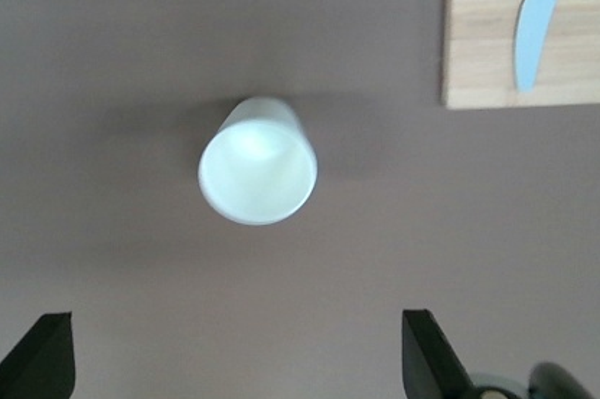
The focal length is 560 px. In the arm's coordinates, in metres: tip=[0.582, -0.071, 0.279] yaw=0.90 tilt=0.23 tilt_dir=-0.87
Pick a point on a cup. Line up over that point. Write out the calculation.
Cup: pixel (257, 172)
Where the gripper would land: (272, 72)
Offset right in the picture ~ -0.009 m
Offset up in the picture ~ -0.057 m
Picture right, in the arm's axes = (cos(yaw), sin(yaw)) = (cos(0.90), sin(0.90)) = (0.622, 0.783)
Picture up, in the arm's axes = (-sin(yaw), cos(yaw)) = (-0.783, 0.622)
Move = offset right * picture right + offset up * picture up = -0.009 * (0.622, 0.783) + (-0.057) * (-0.783, 0.622) = (0.039, -0.043) m
Target = tip + move = (0.582, -0.071) + (0.039, -0.043) = (0.621, -0.114) m
Length of the move = sqrt(0.039**2 + (-0.043)**2) = 0.058 m
Already lined up (within 0.02 m)? 0.058 >= 0.02, so no
